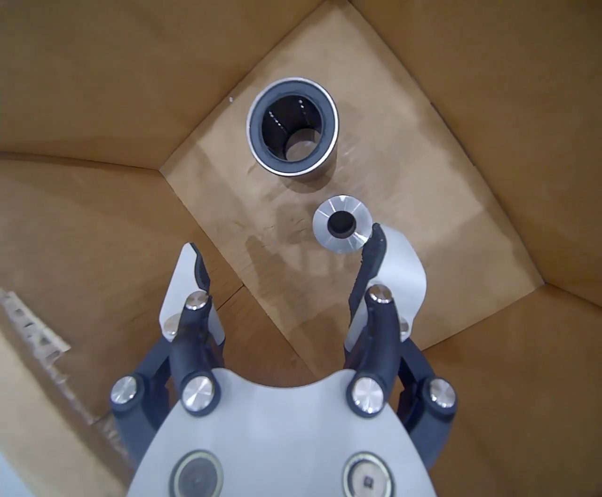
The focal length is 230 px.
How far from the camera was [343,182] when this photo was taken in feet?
0.609

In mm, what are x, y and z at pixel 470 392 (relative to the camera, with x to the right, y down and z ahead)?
(120, 106, 142)

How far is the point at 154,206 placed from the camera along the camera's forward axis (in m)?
0.180

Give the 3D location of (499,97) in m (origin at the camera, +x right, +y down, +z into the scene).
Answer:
(0.106, -0.073, 0.106)

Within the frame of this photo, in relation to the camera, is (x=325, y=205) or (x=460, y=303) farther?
(x=460, y=303)

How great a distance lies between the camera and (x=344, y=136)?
0.179 m

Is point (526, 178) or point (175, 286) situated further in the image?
point (526, 178)

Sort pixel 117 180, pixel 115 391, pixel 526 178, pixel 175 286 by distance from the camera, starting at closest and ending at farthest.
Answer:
pixel 115 391
pixel 175 286
pixel 526 178
pixel 117 180

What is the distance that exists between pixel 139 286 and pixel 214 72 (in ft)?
0.515

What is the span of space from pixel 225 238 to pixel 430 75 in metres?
0.205

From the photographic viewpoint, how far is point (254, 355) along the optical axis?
0.174 meters

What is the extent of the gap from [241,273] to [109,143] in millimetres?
144

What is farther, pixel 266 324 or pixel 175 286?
pixel 266 324

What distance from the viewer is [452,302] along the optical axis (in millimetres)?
185

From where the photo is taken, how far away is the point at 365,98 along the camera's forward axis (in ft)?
0.558

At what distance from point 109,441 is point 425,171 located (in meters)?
0.238

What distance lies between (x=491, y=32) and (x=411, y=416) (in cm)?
15.6

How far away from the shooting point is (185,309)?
8.2 centimetres

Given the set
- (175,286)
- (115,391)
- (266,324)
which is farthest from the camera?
(266,324)

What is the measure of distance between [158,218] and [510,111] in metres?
0.237

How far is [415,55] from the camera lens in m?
0.141

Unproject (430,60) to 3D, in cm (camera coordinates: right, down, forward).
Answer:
(8.5, -11.1, 13.2)

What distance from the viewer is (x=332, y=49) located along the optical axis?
0.168 meters
